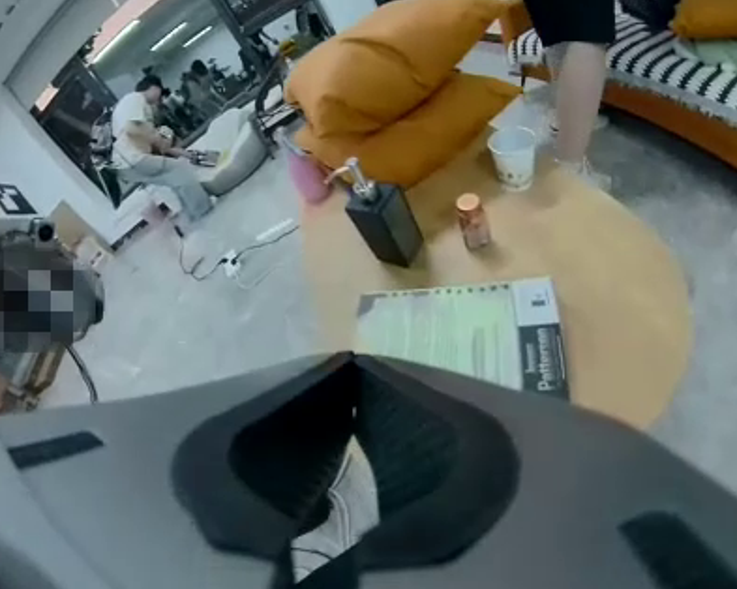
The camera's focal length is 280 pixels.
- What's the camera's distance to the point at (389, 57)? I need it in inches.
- It's roughly 13.1 in from the lens.
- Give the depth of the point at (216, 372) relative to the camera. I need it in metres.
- Roughly 1.177 m.
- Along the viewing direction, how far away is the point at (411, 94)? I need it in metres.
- That's 0.378 m.
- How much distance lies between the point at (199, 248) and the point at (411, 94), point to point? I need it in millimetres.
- They're about 1968 mm apart.
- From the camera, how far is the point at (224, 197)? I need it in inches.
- 86.0 in, roughly.
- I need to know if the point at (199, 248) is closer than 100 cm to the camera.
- no
